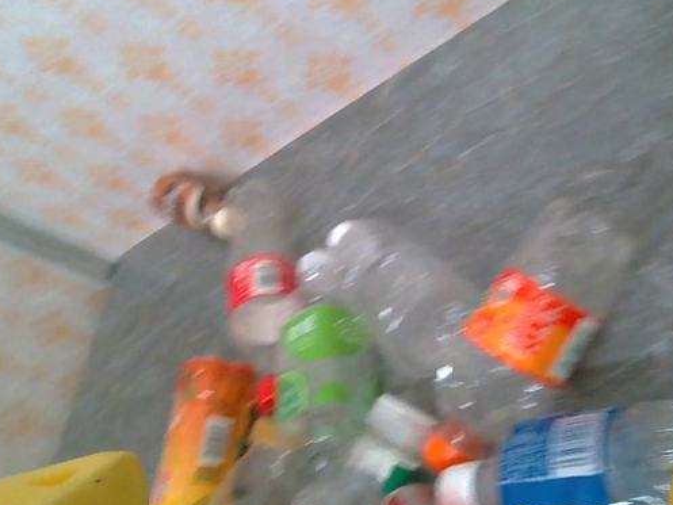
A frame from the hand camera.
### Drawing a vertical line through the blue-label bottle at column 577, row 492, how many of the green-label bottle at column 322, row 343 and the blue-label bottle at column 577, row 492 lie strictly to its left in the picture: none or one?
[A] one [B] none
A

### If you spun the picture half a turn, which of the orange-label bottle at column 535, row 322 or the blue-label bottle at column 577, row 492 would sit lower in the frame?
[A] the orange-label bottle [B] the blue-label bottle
A

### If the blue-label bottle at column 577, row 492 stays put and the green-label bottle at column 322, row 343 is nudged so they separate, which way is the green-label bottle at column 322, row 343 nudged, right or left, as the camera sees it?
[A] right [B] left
B

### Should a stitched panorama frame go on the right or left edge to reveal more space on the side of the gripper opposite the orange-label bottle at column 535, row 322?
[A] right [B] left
B

